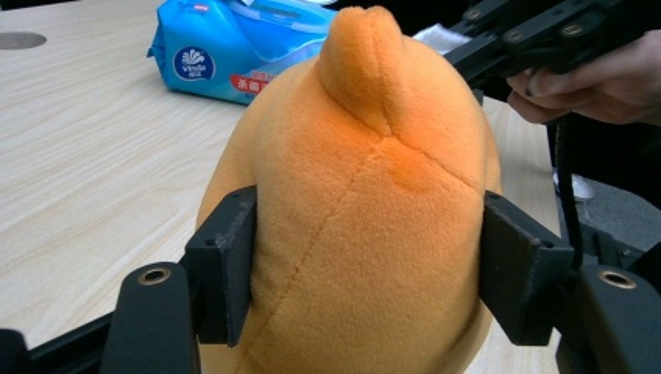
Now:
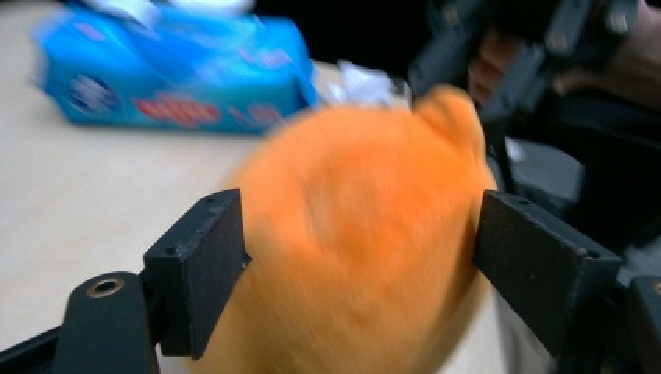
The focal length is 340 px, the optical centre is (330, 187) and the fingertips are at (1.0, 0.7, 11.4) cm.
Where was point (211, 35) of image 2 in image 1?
[302, 19]
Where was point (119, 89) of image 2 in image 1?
[218, 63]
